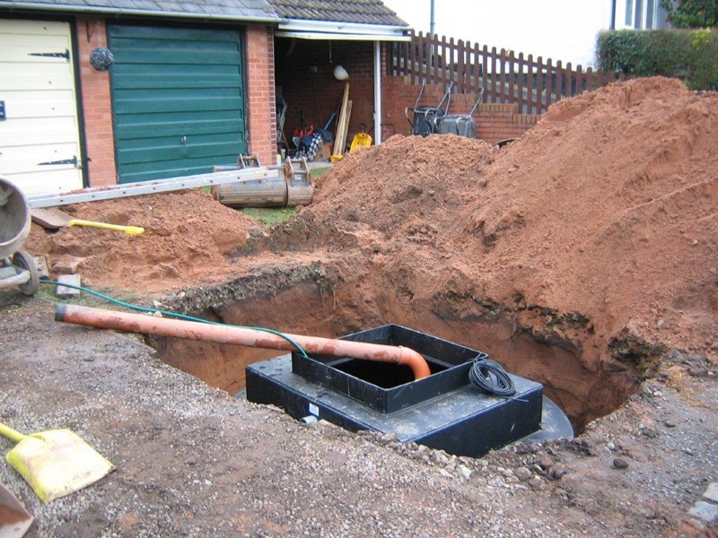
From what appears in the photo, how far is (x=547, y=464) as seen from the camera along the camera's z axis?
373cm

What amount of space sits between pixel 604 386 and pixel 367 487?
298cm

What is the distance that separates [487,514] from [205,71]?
1087 centimetres

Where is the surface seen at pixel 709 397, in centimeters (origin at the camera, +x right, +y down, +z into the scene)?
(205, 75, 432)

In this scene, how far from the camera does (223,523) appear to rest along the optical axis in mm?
2992

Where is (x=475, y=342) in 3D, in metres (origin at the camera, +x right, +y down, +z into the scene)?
(1.05, 0.67, 6.70)

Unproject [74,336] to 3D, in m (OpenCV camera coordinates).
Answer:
(-2.00, 0.48, 5.18)

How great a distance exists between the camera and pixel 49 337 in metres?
5.16

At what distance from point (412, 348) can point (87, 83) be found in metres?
7.67

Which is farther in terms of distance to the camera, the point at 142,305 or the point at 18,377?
the point at 142,305

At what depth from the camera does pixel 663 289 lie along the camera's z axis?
535 centimetres

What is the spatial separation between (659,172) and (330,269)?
3.16 meters

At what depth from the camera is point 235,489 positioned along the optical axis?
3246mm

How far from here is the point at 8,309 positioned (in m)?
5.76

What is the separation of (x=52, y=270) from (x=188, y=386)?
9.49 feet

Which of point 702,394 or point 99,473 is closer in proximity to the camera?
point 99,473

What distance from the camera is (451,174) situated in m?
8.48

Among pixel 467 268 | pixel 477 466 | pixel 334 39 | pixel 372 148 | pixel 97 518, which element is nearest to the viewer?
pixel 97 518

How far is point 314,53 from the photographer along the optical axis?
17312 mm

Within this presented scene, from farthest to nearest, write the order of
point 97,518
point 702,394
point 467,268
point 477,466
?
point 467,268 → point 702,394 → point 477,466 → point 97,518

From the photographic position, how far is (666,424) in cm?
407

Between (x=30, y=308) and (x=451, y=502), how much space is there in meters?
4.02

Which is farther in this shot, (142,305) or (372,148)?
(372,148)
